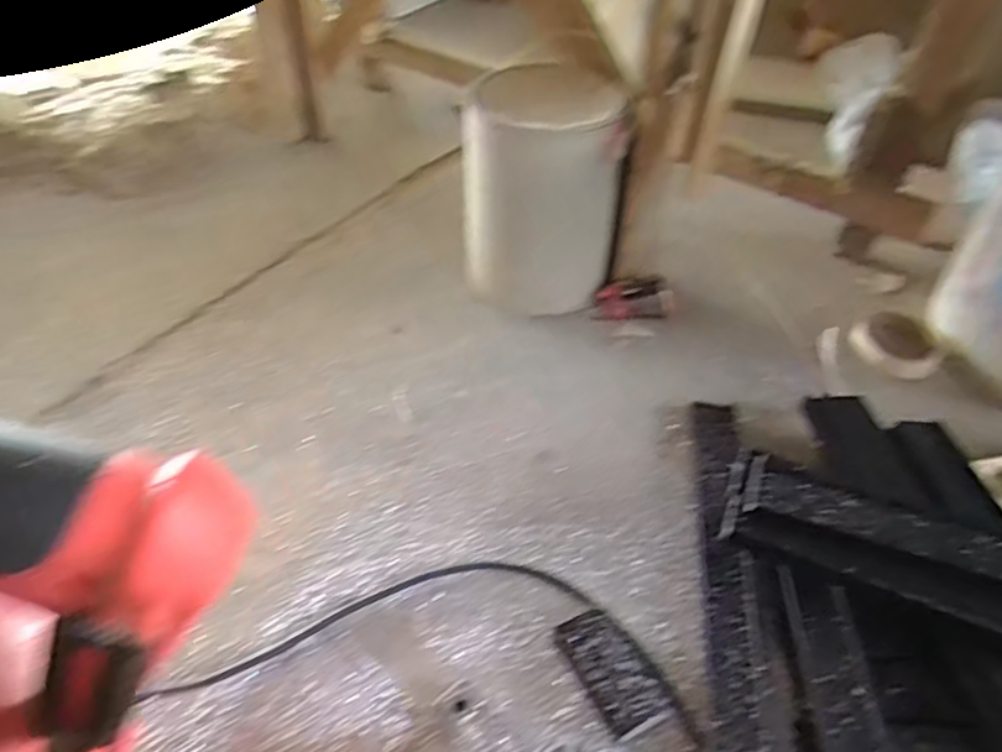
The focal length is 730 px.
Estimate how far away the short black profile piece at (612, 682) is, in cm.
58.0
